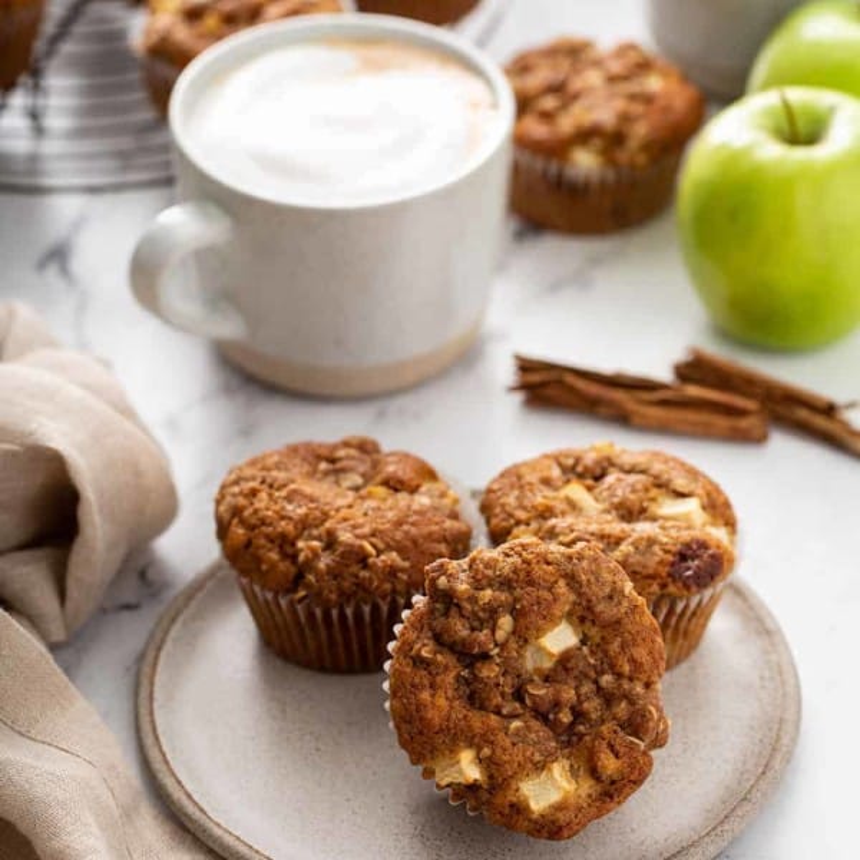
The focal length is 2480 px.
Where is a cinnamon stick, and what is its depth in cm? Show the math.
Location: (642, 402)
Edge pixels: (519, 376), (766, 424)
Apparent size = √((766 − 519)² + (424 − 376)²) = 252 px
True size ≈ 7.8 cm
Depth = focal length × true size ÷ apparent size = 2480 × 7.8 ÷ 252 = 76.8 cm
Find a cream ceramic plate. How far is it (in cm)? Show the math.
Location: (379, 804)
Edge pixels: (144, 741), (786, 758)
Apparent size = √((786 − 144)² + (758 − 741)²) = 642 px
True size ≈ 16.8 cm
Depth = focal length × true size ÷ apparent size = 2480 × 16.8 ÷ 642 = 64.9 cm
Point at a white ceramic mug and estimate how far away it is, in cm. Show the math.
Location: (334, 252)
Edge pixels: (134, 284), (503, 212)
Apparent size = √((503 − 134)² + (284 − 212)²) = 376 px
True size ≈ 11.4 cm
Depth = focal length × true size ÷ apparent size = 2480 × 11.4 ÷ 376 = 75.2 cm
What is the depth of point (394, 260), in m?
0.740
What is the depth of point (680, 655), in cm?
66.9
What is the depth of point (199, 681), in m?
0.671
